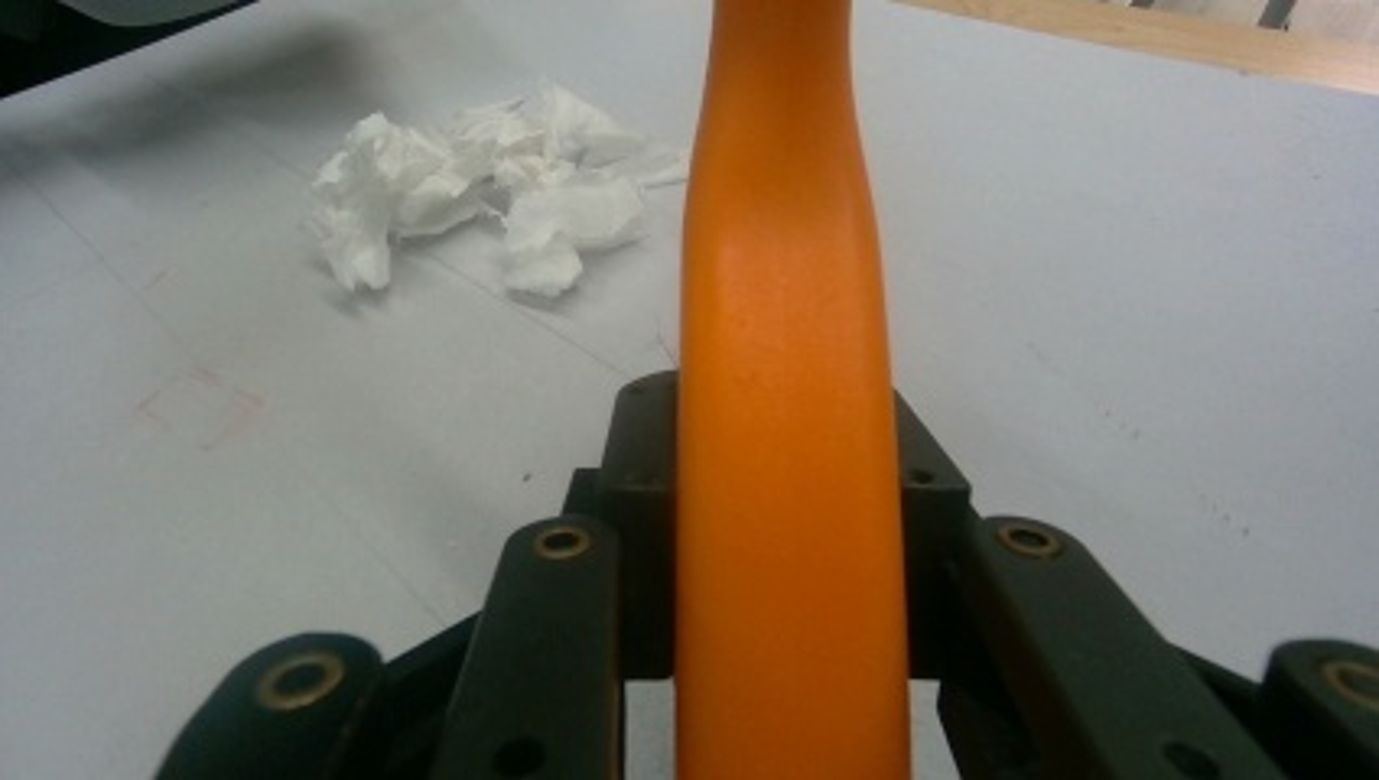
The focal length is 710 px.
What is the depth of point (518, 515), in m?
0.206
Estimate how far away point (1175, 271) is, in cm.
24.2
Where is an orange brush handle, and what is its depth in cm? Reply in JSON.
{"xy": [788, 557], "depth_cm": 6.9}
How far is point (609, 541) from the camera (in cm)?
7.3
